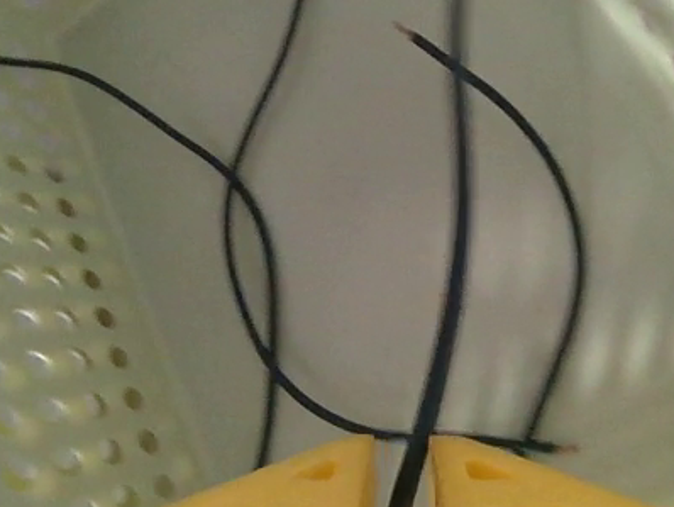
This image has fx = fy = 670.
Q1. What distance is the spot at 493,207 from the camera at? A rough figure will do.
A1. The camera is 20 cm from the spot at 493,207.

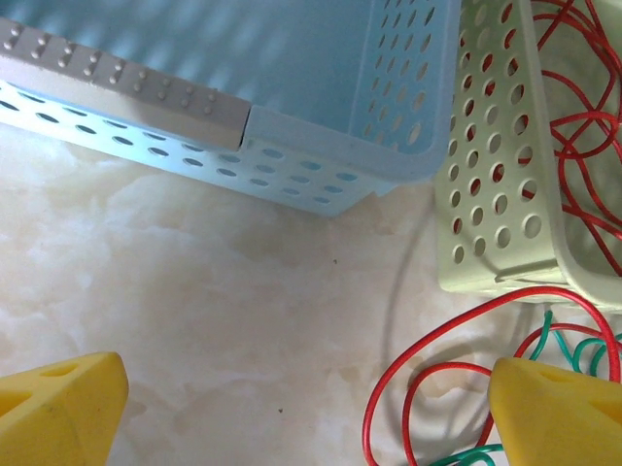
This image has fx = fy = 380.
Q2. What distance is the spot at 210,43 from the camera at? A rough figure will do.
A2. The camera is 20 cm from the spot at 210,43.

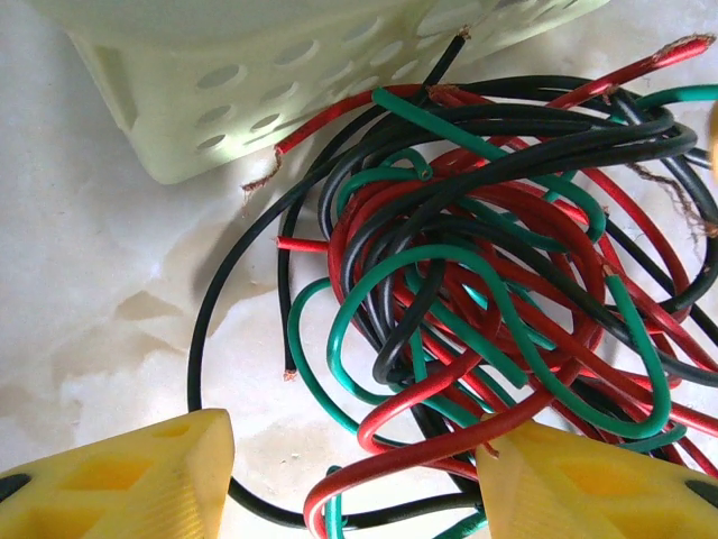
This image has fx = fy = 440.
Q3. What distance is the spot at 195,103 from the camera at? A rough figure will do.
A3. The camera is 8 cm from the spot at 195,103.

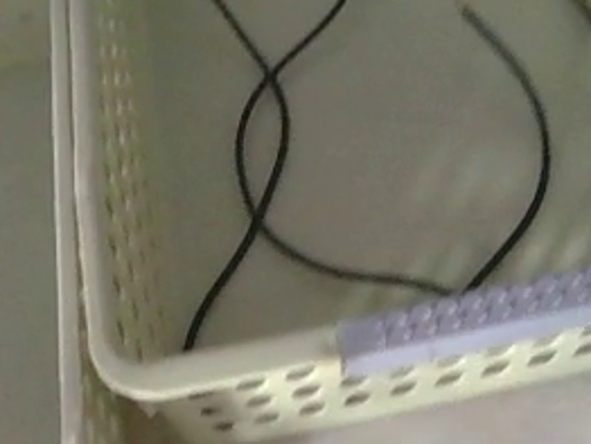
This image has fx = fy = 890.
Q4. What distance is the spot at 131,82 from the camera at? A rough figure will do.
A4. The camera is 36 cm from the spot at 131,82.

